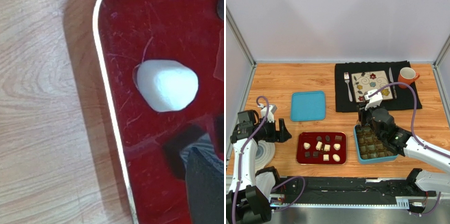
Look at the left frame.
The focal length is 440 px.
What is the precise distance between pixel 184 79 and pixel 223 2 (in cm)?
5.5

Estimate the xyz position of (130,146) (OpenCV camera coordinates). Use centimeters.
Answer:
(1.0, 2.0, 26.5)

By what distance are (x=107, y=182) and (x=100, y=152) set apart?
0.066ft

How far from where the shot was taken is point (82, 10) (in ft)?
0.786

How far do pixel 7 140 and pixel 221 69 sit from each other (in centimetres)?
13.9

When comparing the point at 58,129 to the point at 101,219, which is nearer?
the point at 58,129

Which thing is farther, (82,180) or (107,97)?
(82,180)

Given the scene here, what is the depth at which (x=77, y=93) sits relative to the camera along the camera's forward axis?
247 millimetres

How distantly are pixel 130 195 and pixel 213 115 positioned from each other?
0.080 meters

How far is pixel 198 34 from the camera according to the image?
27.1 centimetres

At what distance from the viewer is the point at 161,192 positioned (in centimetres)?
28.0

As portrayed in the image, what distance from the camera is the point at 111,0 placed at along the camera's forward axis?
242 mm

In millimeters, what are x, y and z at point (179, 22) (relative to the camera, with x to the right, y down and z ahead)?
(40, -53, 265)

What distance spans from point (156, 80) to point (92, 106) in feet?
0.127

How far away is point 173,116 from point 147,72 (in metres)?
0.037

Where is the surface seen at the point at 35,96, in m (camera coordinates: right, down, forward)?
(-0.041, -0.008, 0.237)

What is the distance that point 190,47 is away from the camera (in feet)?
0.889

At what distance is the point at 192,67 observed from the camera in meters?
0.274

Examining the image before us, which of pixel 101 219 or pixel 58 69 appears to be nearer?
pixel 58 69

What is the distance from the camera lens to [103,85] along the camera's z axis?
235mm

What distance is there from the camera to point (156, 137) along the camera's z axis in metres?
0.272
